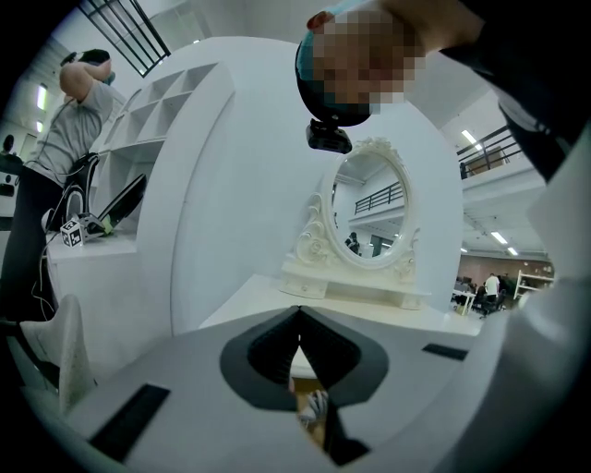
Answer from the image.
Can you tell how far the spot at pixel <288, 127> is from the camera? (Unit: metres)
~0.657 metres
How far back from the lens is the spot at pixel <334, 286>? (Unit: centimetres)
~52.5 centimetres
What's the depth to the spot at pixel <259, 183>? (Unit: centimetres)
~65.2 centimetres
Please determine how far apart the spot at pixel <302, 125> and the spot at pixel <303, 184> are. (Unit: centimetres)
~37.2 centimetres
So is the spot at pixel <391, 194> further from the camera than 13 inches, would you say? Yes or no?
yes
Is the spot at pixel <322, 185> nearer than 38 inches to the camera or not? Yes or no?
yes
